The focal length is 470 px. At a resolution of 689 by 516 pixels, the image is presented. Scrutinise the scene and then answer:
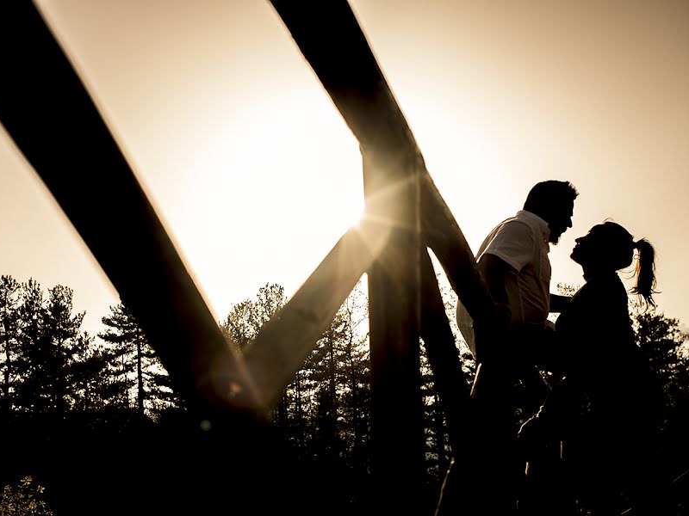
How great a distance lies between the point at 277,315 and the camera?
98 cm

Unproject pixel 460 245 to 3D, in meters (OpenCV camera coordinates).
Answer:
(0.44, -0.05, 1.79)

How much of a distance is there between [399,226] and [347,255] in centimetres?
25

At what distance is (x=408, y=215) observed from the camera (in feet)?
4.64

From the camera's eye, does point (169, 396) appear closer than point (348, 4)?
No

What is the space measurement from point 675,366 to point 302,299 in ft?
185

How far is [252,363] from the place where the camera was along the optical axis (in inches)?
35.0

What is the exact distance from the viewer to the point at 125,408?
41.3 meters

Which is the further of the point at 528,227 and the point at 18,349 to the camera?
the point at 18,349

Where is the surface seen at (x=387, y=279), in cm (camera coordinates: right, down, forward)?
(13, 6, 139)

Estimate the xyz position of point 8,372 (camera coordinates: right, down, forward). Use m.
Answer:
(-31.18, 10.67, 43.17)

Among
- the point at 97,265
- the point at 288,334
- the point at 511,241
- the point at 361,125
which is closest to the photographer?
the point at 97,265

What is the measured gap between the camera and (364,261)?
50.5 inches

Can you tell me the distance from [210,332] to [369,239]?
66 cm

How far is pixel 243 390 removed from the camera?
2.61ft

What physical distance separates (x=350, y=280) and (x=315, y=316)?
21cm

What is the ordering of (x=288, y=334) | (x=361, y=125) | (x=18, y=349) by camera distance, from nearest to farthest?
(x=288, y=334) → (x=361, y=125) → (x=18, y=349)

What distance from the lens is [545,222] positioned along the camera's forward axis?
322 cm

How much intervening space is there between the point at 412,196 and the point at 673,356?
176ft

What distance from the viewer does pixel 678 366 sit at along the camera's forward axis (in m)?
46.4

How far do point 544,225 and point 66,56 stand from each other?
3.04 metres

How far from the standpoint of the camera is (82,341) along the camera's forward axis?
4141cm
